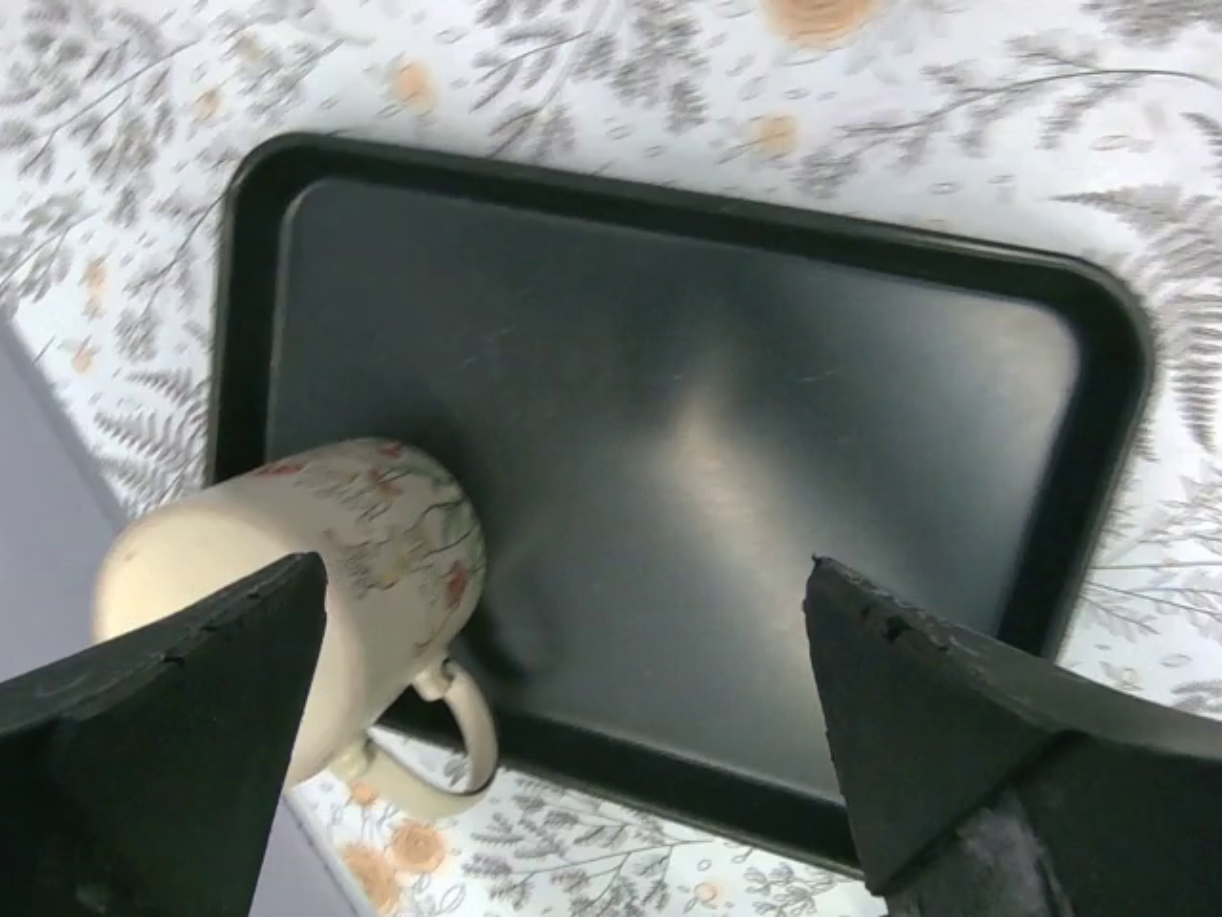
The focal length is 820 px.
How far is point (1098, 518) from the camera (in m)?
0.271
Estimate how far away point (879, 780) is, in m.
0.111
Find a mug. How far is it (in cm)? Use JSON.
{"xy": [356, 501], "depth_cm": 28.7}
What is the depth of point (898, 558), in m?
0.313
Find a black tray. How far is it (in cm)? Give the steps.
Pixel: (720, 386)
Edges: (599, 791), (704, 197)
Size in pixels = √((704 - 599)² + (791 - 197)²) = 603 px
Physical size ≈ 24.5 cm
Depth = focal length · physical size / size in pixels = 820 · 24.5 / 603 = 33.3 cm
